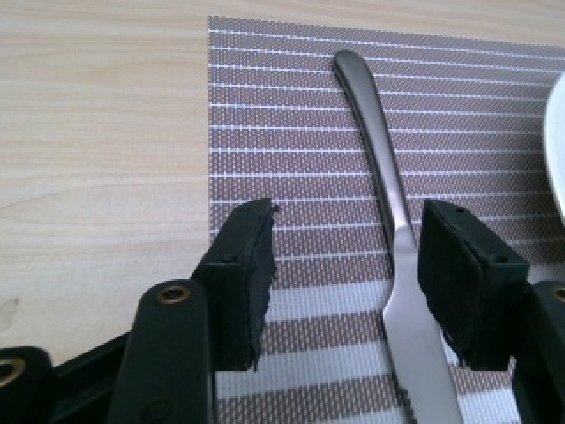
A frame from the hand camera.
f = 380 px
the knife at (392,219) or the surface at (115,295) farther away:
the knife at (392,219)
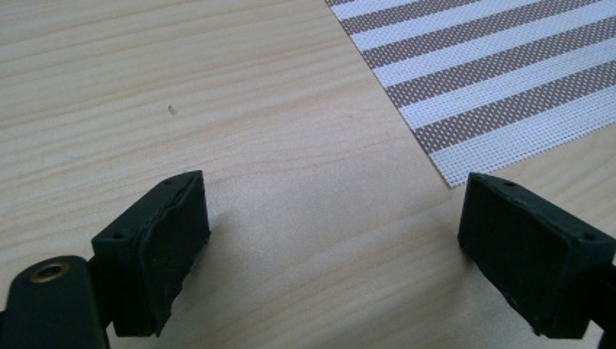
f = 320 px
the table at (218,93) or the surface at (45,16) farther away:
the surface at (45,16)
